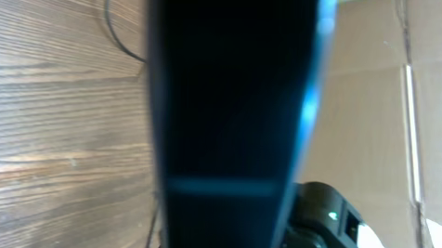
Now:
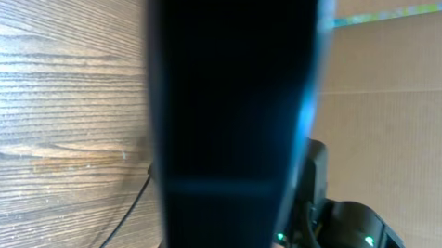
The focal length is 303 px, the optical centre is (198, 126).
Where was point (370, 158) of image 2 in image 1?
[322, 139]
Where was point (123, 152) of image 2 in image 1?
[72, 159]
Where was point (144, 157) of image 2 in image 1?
[95, 162]
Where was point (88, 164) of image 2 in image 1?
[34, 176]
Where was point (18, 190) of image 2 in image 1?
out of view
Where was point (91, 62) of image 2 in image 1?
[26, 71]
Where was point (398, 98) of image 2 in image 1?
[341, 80]
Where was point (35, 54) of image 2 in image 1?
out of view
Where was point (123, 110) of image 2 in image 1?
[66, 117]
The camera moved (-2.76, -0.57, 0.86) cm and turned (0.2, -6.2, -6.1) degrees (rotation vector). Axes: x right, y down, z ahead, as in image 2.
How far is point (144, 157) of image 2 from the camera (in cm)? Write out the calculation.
In image 1: (95, 162)
Lens distortion: small
Without the rotation = (95, 162) rotated by (-0.2, 6.2, 6.1) degrees = (127, 153)
Parallax in x = 127 − 144 = -17 px
Pixels from centre = 127 − 198 = -71 px
Depth = (focal length × move right − pixels from centre × move ahead) / parallax = (303 × (-2.76) − (-71) × 0.86) / (-17) = (-836.28 − (-61.06)) / (-17) = -775.22 / (-17) = 45.6 cm
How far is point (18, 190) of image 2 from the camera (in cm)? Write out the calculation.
In image 1: out of view, so can't triangulate
Depth by eye ≈ 31.7 cm
